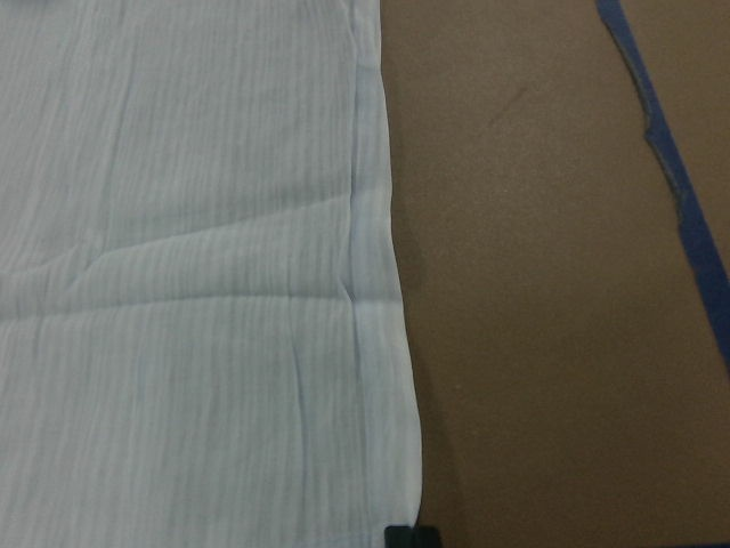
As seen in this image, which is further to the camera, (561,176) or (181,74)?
(181,74)

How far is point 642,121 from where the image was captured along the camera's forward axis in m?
0.202

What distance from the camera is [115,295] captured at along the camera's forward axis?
0.210 m

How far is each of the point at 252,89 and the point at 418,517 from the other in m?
0.192

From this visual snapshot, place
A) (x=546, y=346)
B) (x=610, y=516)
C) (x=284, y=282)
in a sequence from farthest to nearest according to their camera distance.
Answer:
(x=284, y=282)
(x=546, y=346)
(x=610, y=516)

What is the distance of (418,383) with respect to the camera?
176 millimetres

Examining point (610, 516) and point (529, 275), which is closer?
point (610, 516)

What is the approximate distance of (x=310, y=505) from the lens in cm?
16.6

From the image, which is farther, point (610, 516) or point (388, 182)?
point (388, 182)

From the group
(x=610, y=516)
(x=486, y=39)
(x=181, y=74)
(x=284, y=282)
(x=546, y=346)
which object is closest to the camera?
(x=610, y=516)

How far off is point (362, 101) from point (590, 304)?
125 millimetres

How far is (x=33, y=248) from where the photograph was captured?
22.8cm

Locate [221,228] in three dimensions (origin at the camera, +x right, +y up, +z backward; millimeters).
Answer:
(-59, 18, -215)

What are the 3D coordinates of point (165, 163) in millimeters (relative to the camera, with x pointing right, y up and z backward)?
(-89, 48, -235)

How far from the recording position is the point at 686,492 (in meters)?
0.150

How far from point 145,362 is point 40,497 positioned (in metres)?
0.056

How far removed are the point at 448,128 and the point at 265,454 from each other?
0.143m

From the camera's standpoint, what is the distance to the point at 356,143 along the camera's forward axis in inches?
8.61

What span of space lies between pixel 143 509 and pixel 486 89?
8.05 inches

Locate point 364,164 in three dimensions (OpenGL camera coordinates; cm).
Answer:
(-0.1, 4.3, -21.3)

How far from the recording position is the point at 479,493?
0.524 ft

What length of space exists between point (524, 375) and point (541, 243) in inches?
1.90

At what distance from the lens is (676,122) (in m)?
0.199
